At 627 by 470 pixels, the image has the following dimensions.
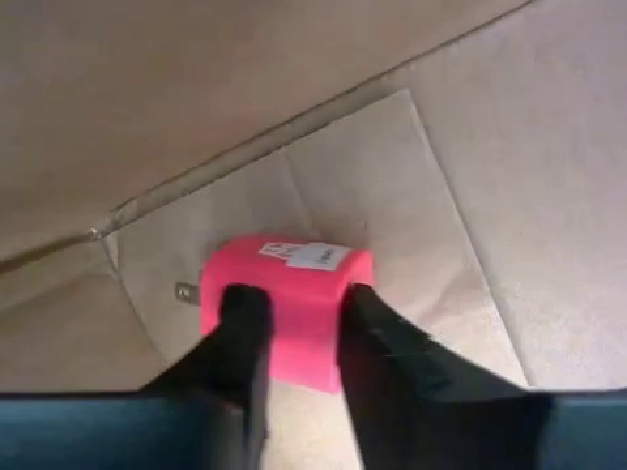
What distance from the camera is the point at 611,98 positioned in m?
0.117

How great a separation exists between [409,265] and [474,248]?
0.019 metres

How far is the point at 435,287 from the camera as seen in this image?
13.7 cm

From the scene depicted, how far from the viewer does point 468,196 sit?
127 mm

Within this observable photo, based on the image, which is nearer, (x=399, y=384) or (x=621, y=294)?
(x=399, y=384)

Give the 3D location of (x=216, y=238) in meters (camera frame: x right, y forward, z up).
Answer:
(-0.033, 0.140, -0.001)

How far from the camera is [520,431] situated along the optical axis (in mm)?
40

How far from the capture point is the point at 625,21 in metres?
0.112

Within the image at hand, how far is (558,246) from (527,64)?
0.052m

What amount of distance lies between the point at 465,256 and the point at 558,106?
0.155 ft

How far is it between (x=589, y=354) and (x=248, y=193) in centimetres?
11.7

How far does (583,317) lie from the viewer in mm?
136

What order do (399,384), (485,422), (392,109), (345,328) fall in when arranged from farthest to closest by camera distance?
(392,109), (345,328), (399,384), (485,422)

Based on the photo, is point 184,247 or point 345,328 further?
point 184,247

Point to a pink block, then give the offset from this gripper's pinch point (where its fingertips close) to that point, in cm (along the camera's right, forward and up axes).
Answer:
(297,303), offset (-0.3, -0.4, 0.2)

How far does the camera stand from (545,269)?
0.132 m

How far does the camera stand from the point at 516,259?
0.132 m

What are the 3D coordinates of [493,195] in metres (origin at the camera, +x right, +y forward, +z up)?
(0.051, 0.127, 0.011)
